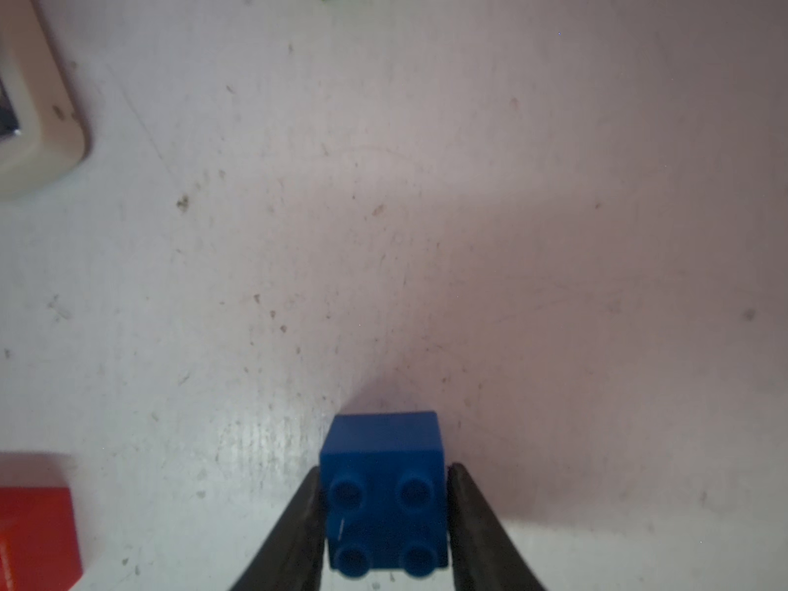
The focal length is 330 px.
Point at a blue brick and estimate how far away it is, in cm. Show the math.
Pixel: (381, 452)
Edge pixels: (326, 497), (445, 493)
Span in pixels = √((445 − 326)² + (497 − 493)²) = 119 px
Physical span ≈ 2.8 cm
Distance from the camera = focal length × physical span / span in pixels = 330 × 2.8 / 119 = 7.8 cm
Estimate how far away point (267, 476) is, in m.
0.11
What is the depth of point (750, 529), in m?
0.10
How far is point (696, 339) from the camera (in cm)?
9.5
